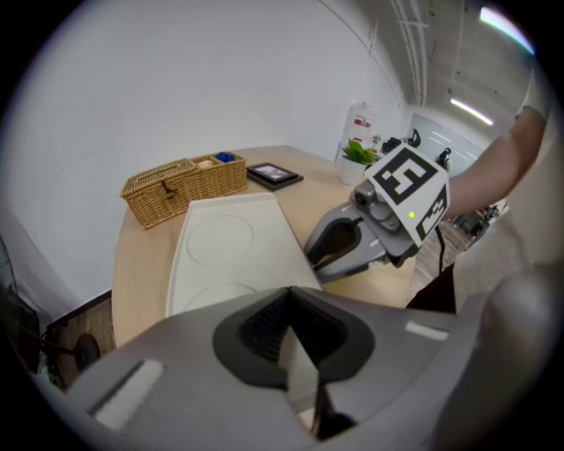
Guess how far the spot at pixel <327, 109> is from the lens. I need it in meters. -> Depth: 0.959m.
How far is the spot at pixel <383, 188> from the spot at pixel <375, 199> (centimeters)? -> The distance is about 1.9cm.
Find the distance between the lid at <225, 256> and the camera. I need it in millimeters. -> Depth: 133mm.
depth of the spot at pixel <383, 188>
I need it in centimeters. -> Depth: 11.9cm.
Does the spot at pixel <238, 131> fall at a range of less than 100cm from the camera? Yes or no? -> Yes.
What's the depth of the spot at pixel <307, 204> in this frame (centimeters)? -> 35.5cm.
